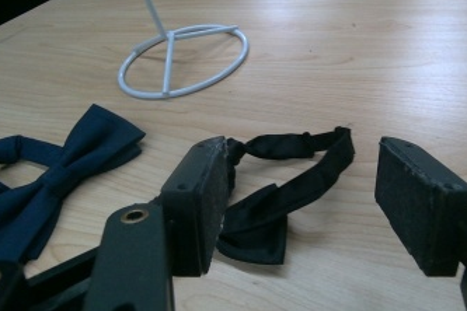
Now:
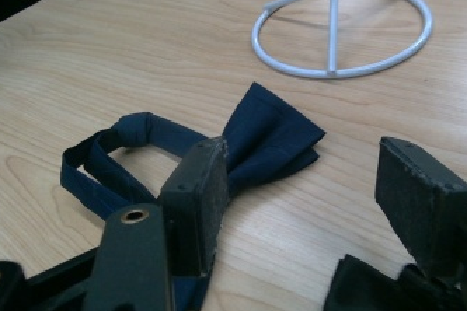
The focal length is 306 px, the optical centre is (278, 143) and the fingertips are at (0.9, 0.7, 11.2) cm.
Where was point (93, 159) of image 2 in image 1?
out of view
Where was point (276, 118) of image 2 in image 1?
[108, 126]
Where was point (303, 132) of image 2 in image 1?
[127, 134]
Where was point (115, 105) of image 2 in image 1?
out of view
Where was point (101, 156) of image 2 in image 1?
out of view
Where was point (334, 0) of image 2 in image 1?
[170, 41]
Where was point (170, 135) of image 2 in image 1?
[36, 150]
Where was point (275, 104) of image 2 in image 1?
[108, 117]
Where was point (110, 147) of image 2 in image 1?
out of view
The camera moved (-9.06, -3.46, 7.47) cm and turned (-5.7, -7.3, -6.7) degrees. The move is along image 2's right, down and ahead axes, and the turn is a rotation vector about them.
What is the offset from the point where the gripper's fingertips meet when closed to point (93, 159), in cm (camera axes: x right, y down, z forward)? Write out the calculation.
Same point in image 1: out of view, so can't triangulate
Depth by eye ≈ 16.6 cm
Right of the camera = (x - centre x) * depth / focal length = (93 - 278) * 16.6 / 306 = -10.0 cm
Down from the camera = (y - centre y) * depth / focal length = (159 - 143) * 16.6 / 306 = 0.9 cm
From the fingertips = (right, down, depth) - fingertips = (-10.0, 0.9, 16.6) - (0.9, 0.7, 11.2) = (-10.9, 0.2, 5.4) cm
Between the fingers? no
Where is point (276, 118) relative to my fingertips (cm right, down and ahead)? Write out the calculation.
Same point in image 1: (108, 126)
Lens distortion: small
Corrected for the turn = (108, 126) rotated by (5.7, 7.3, 6.7) degrees = (159, 80)
Shift in x = 159 - 276 = -117 px
Pixels from centre = 159 - 278 = -119 px
Depth = (focal length * move right - pixels from centre * move ahead) / shift = (306 * (-9.06) - (-119) * 7.47) / (-117) = (-2772.36 - (-888.93)) / (-117) = -1883.43 / (-117) = 16.1 cm
Right of the camera = (x - centre x) * depth / focal length = (276 - 278) * 16.1 / 306 = -0.1 cm
Down from the camera = (y - centre y) * depth / focal length = (118 - 143) * 16.1 / 306 = -1.3 cm
From the fingertips = (right, down, depth) - fingertips = (-0.1, -1.3, 16.1) - (0.9, 0.7, 11.2) = (-1.0, -2.0, 4.9) cm
Between the fingers? no
